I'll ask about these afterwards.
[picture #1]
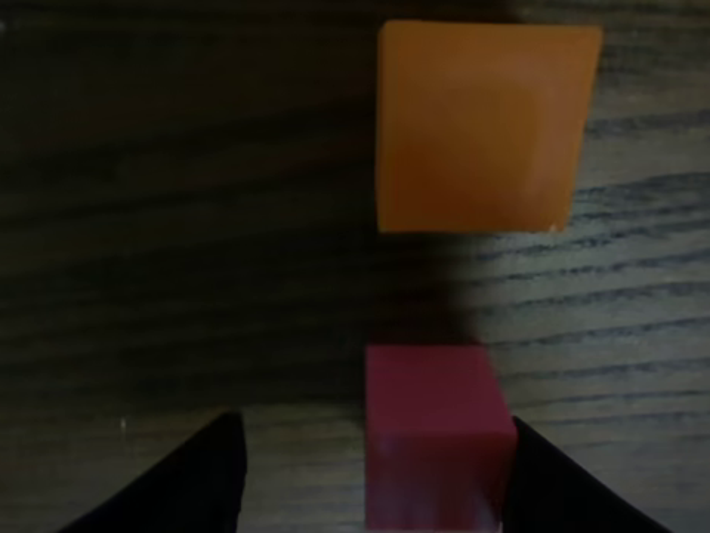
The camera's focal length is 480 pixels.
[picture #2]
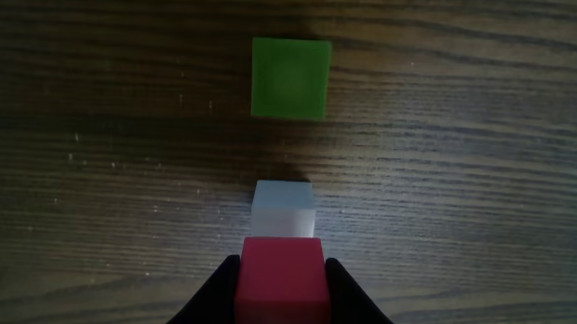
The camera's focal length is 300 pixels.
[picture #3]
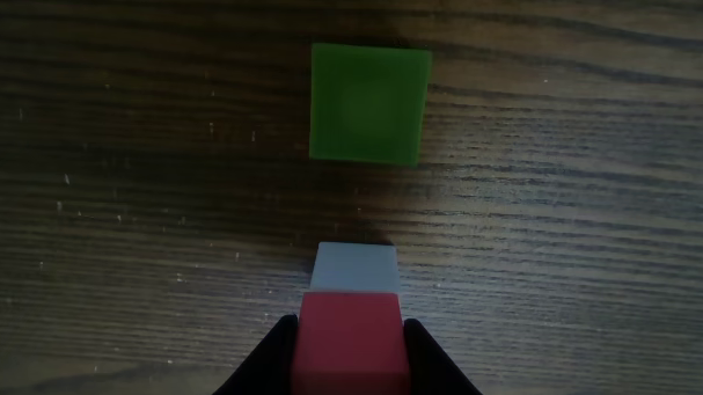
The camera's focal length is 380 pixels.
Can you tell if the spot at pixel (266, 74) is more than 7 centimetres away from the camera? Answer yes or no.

yes

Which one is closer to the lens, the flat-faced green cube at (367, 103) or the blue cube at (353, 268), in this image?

flat-faced green cube

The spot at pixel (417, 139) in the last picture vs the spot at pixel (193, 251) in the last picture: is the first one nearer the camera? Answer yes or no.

yes

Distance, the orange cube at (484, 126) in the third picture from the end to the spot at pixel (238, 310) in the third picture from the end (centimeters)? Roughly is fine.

6

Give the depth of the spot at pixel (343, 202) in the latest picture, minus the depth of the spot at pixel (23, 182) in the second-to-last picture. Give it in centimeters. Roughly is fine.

-2

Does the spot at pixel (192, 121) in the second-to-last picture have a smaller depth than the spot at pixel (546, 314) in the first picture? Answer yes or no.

no

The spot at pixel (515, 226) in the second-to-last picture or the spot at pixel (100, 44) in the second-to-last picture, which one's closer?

spot at pixel (100, 44) in the second-to-last picture

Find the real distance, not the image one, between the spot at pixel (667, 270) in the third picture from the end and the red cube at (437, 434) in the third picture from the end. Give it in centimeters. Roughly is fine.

6

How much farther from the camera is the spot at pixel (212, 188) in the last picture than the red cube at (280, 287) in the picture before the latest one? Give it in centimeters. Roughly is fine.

4

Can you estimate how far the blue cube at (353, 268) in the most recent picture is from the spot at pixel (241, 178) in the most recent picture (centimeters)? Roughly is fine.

5

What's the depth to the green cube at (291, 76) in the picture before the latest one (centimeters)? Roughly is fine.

10

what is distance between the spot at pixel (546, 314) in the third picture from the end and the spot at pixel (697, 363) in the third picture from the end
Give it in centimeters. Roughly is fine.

4

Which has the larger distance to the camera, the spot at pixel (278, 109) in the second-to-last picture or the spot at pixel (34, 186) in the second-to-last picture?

spot at pixel (34, 186) in the second-to-last picture

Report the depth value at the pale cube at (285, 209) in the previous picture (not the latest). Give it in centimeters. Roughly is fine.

12

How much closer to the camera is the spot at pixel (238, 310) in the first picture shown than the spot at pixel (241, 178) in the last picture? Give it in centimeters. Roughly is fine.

2

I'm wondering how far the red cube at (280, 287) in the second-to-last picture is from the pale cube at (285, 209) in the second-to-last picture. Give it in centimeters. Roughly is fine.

4

